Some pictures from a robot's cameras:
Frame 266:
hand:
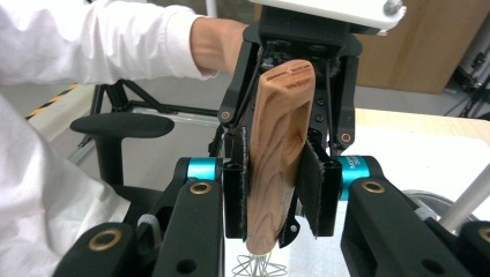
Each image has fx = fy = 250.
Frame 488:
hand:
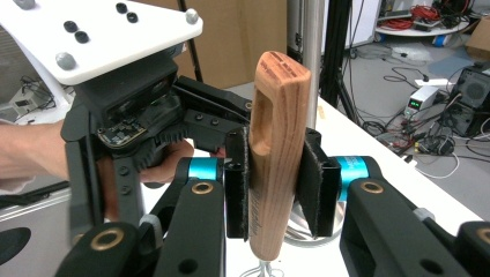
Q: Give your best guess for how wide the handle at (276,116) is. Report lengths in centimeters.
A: 1.7
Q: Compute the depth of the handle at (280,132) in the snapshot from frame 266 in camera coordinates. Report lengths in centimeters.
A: 8.2
